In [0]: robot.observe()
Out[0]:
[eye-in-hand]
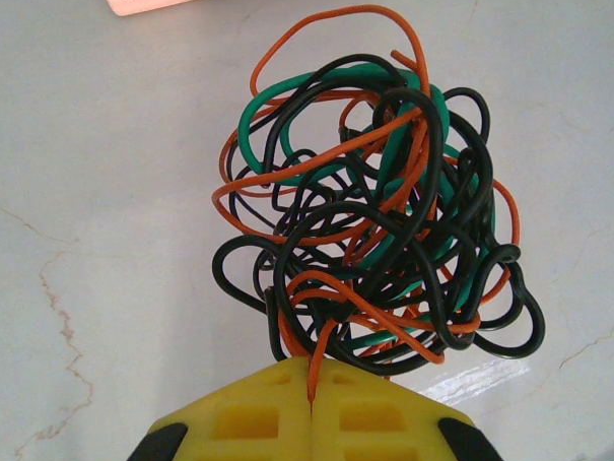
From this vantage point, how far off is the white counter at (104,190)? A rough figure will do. About 26 cm.
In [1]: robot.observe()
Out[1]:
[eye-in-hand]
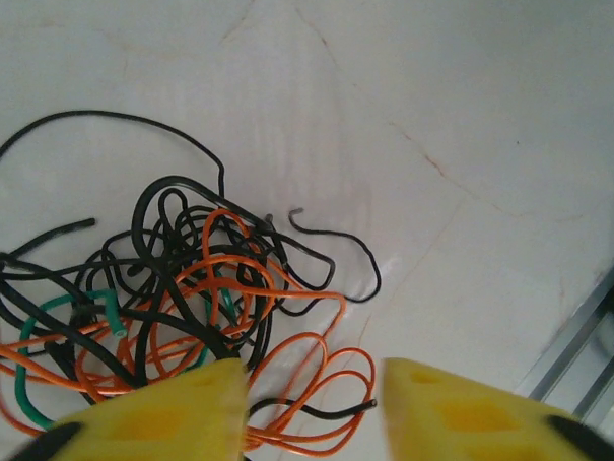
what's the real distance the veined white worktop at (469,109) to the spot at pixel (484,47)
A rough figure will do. About 4 cm.
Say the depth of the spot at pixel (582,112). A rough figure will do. About 23 cm.
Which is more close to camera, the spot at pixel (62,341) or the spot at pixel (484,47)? The spot at pixel (62,341).
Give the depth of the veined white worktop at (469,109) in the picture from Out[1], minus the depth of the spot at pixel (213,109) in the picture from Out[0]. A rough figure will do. -7 cm.
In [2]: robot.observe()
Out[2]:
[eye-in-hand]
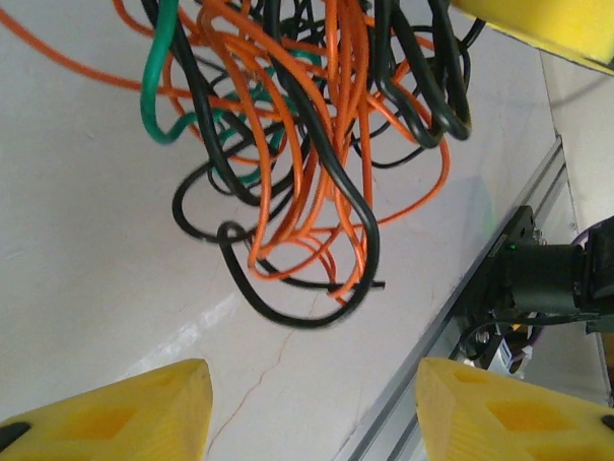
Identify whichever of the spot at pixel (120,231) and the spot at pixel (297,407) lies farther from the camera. The spot at pixel (297,407).
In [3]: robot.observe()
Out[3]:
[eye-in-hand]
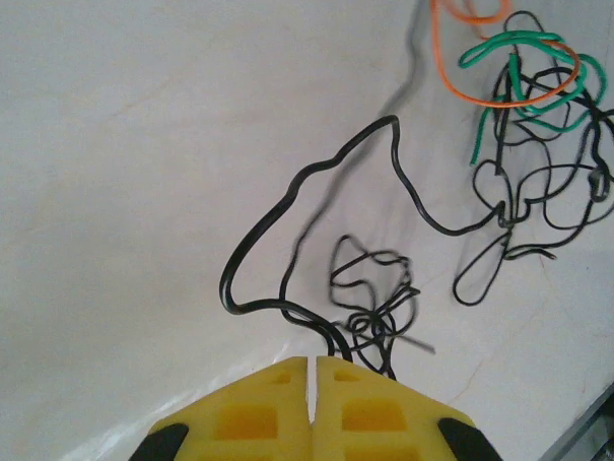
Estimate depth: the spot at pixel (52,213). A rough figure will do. About 12 cm.
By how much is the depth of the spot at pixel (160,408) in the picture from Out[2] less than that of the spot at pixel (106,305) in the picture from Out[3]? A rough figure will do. 6 cm.
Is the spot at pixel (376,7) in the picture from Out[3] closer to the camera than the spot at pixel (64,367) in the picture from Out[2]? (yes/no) No.
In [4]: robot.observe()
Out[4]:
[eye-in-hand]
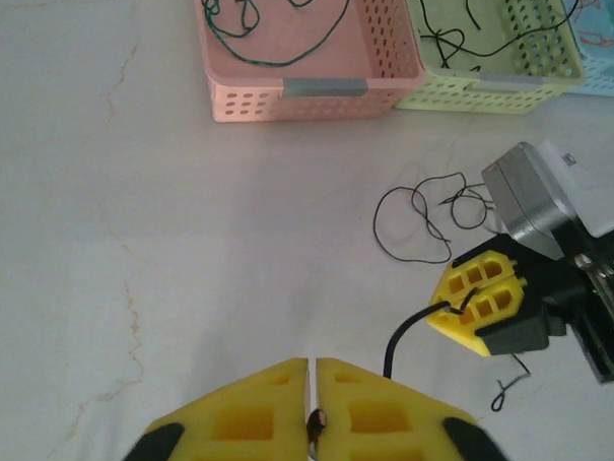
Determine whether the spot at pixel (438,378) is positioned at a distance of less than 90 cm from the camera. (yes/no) Yes.
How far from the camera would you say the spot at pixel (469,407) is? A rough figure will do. About 39 cm.
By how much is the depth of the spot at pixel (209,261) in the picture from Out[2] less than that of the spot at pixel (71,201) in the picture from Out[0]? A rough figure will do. 9 cm.
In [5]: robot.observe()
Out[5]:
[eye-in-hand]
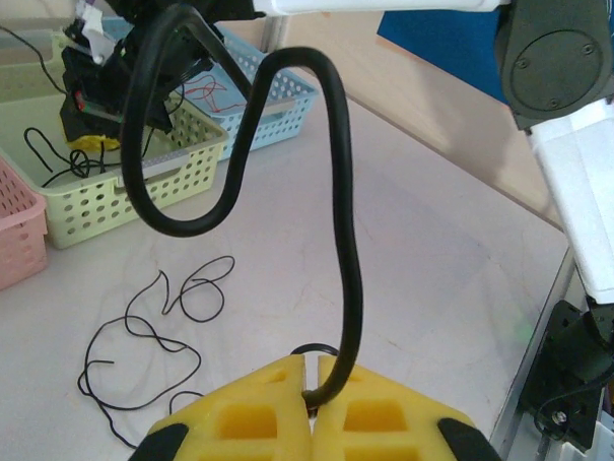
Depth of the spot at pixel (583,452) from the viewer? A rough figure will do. About 38 cm.
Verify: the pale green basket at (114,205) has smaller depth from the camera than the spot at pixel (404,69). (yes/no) Yes.
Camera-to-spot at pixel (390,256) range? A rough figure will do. About 51 cm.
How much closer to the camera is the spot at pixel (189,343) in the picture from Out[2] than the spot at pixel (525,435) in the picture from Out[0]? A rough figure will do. 11 cm.
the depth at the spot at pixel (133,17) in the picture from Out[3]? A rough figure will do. About 13 cm.
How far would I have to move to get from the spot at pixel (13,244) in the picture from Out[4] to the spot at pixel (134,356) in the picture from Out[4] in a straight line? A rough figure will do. About 14 cm.
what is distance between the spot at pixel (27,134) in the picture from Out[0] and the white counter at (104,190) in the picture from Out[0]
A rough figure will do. About 6 cm.
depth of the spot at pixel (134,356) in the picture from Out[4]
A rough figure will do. About 33 cm.
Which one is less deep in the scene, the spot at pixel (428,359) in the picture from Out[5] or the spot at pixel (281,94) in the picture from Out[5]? The spot at pixel (428,359) in the picture from Out[5].
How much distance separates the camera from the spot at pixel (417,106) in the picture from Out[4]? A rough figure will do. About 46 cm.
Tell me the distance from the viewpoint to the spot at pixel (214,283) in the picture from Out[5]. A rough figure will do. About 41 cm.
